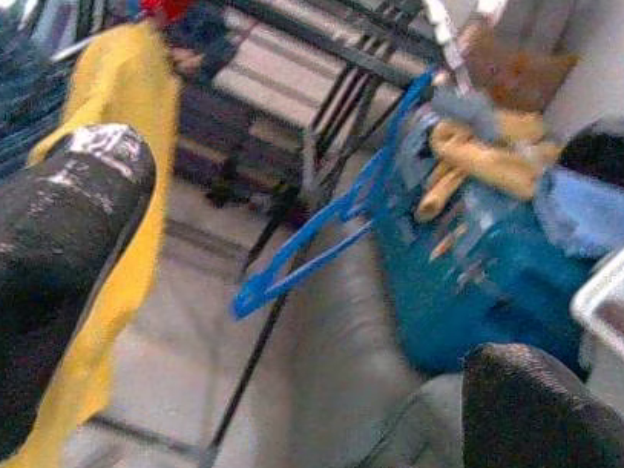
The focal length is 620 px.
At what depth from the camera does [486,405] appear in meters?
0.10

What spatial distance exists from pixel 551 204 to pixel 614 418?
862 millimetres

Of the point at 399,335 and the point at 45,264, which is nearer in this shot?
the point at 45,264

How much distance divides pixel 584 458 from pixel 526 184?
90.1cm

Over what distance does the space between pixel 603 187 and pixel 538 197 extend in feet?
0.33

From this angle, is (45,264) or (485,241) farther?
(485,241)

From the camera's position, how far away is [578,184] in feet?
3.00

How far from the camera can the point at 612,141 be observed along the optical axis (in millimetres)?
1034

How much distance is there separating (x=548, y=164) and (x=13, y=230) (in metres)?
1.00

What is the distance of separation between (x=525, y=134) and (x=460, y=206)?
0.521 feet

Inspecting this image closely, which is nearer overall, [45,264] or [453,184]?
[45,264]

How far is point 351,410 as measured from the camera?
0.88 meters

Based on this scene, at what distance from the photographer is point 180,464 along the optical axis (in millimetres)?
1065

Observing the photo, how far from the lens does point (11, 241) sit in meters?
0.06

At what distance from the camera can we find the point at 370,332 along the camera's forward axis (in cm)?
95.2

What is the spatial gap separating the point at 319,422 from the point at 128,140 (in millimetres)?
926

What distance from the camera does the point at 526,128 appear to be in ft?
3.22

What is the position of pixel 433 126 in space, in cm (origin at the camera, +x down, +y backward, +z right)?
(-17.7, -106.4, 20.0)

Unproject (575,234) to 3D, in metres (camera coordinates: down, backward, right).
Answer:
(0.001, -0.834, 0.342)

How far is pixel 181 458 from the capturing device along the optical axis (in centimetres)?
107.7

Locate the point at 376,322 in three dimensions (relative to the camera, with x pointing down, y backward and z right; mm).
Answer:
(139, -968, 99)
